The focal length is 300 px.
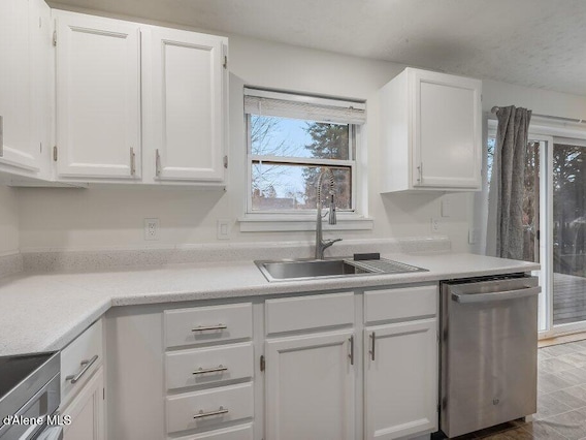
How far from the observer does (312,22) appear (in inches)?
71.1

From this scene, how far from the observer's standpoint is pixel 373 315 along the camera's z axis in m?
1.47

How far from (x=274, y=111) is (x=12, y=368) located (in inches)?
72.0

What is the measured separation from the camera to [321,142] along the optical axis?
7.36 ft

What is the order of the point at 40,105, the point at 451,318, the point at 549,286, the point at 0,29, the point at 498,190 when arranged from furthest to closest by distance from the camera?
1. the point at 549,286
2. the point at 498,190
3. the point at 451,318
4. the point at 40,105
5. the point at 0,29

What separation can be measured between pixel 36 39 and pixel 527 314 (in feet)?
9.09

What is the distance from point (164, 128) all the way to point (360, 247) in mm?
1436

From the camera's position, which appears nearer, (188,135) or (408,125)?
(188,135)

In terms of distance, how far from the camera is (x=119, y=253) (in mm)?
1717

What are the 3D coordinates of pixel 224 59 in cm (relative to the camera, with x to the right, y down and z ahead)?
(-36, -85, 160)

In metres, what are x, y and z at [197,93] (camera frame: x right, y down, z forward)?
(-0.49, -0.65, 1.55)

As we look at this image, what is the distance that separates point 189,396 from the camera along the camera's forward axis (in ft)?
4.04

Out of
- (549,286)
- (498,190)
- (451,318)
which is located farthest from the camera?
(549,286)

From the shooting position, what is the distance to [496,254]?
2485 millimetres

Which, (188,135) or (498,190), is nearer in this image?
(188,135)

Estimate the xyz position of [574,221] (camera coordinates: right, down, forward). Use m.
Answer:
(2.90, 0.01, 3.12)

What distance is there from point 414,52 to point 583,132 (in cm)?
216

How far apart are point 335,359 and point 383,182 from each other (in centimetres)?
130

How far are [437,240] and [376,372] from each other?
1290 millimetres

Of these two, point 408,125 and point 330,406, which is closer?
point 330,406

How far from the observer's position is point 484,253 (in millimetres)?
2542

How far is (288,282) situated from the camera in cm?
135

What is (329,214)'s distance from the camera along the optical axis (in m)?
2.00
